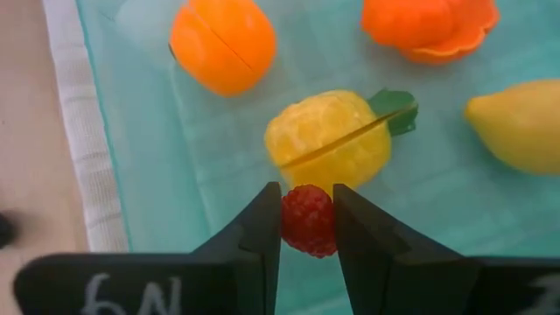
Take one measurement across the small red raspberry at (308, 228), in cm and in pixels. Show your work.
Real span ≈ 2.5 cm
Endpoints: (305, 186), (310, 254)
Span in the image = √((310 − 305)² + (254 − 186)²) = 68 px
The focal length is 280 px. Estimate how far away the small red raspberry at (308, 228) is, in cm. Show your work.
Distance = focal length × real span / span in the image = 280 × 2.5 / 68 = 10.3 cm
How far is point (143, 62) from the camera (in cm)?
18.5
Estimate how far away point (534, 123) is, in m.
0.128
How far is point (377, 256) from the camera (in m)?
0.067
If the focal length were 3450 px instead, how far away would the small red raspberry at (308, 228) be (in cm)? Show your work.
Distance = focal length × real span / span in the image = 3450 × 2.5 / 68 = 126.8 cm
